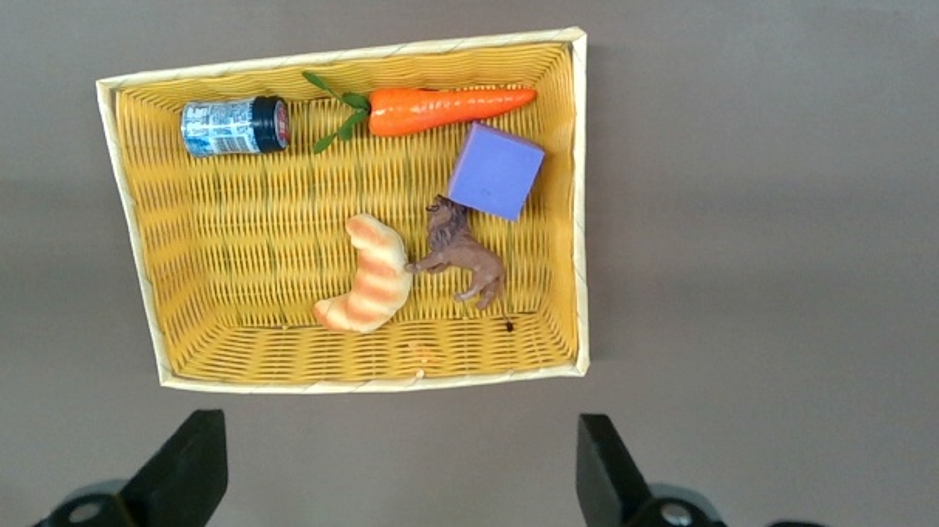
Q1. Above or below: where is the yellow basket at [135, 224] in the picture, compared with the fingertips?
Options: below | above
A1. above

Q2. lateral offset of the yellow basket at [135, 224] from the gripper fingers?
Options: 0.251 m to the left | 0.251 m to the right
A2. 0.251 m to the left

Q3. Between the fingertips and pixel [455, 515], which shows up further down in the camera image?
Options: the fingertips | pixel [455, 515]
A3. pixel [455, 515]

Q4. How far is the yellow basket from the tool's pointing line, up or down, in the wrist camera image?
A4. 0.007 m up

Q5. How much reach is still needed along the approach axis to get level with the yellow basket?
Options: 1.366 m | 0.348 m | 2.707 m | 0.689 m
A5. 0.348 m

